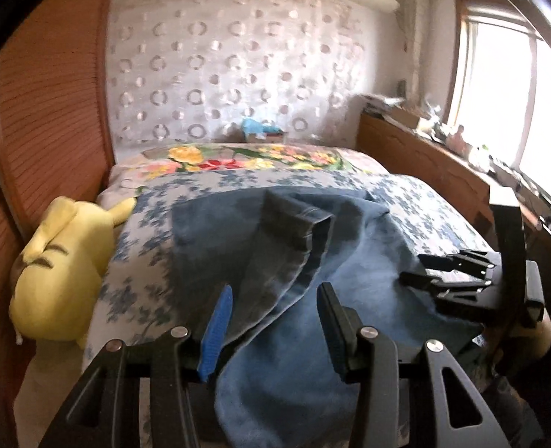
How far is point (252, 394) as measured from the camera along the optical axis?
11.6 cm

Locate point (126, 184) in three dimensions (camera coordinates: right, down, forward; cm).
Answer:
(-55.6, -15.1, 71.8)

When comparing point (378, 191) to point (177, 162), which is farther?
point (177, 162)

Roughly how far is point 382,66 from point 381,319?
8.090 ft

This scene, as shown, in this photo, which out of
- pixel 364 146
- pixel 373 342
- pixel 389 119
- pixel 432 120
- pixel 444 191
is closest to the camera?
pixel 373 342

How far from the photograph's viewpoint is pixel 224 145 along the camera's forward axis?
49.89 inches

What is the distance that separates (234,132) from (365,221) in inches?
73.71

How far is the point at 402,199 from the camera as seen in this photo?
16.33 inches

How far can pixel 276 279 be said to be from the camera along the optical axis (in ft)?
0.504

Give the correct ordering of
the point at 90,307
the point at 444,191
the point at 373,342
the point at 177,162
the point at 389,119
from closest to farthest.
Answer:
the point at 373,342 < the point at 90,307 < the point at 177,162 < the point at 444,191 < the point at 389,119

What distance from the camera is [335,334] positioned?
7.7 centimetres

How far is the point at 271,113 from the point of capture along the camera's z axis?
1.858 m

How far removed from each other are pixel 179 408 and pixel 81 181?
3.182ft

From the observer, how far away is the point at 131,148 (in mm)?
1681

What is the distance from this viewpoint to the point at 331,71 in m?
1.677

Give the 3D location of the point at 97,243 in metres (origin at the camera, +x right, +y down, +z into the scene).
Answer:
(-0.396, 0.041, 0.396)

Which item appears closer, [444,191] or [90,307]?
[90,307]

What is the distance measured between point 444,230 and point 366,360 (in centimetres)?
40.6

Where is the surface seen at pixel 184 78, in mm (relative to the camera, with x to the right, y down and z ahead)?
(-730, -1181, 1473)

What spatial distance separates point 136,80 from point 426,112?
2470 mm

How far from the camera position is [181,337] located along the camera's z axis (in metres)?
0.069

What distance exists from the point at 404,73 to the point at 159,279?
2521mm
